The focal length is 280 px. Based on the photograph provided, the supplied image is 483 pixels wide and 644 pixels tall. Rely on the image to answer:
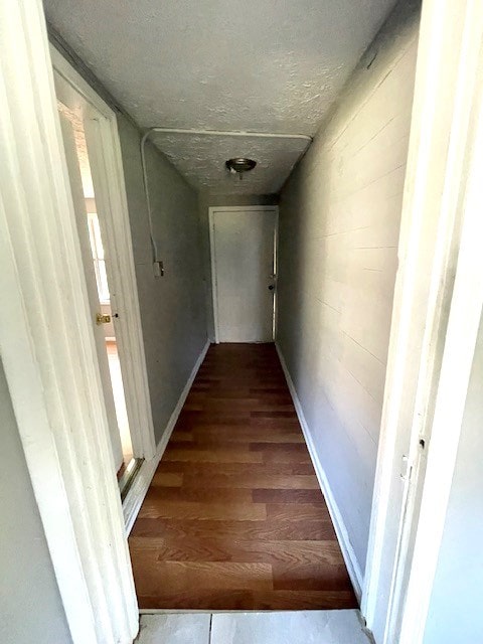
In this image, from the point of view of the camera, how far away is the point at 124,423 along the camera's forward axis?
214cm

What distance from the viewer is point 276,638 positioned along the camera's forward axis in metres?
0.99

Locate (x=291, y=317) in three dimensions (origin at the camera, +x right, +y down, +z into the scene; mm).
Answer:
(485, -44, 2725)

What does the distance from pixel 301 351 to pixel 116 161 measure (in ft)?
5.67

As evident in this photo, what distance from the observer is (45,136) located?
1.98 ft

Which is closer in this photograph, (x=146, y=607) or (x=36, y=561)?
(x=36, y=561)

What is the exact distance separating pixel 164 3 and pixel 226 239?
9.75 feet

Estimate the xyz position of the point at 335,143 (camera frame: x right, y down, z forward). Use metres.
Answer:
(0.45, -0.86, 1.35)

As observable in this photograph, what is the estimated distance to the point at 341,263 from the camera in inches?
49.9

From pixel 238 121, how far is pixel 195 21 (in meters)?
0.71

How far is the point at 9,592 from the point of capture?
58cm

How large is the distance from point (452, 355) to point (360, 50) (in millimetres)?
1097

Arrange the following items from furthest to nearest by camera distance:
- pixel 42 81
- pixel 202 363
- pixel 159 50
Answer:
1. pixel 202 363
2. pixel 159 50
3. pixel 42 81

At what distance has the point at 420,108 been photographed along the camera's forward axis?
590mm

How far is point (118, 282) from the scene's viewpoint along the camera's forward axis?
1.46 meters

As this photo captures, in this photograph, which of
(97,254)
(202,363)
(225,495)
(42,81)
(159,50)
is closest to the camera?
(42,81)

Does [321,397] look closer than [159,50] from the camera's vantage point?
No

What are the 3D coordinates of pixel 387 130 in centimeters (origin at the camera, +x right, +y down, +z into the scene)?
(45, -59, 86)

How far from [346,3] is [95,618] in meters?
1.91

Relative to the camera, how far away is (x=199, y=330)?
3.43 m

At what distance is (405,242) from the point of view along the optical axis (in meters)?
0.67

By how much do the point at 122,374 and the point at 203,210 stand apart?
8.85 ft

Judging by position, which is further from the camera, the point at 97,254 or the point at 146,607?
the point at 97,254
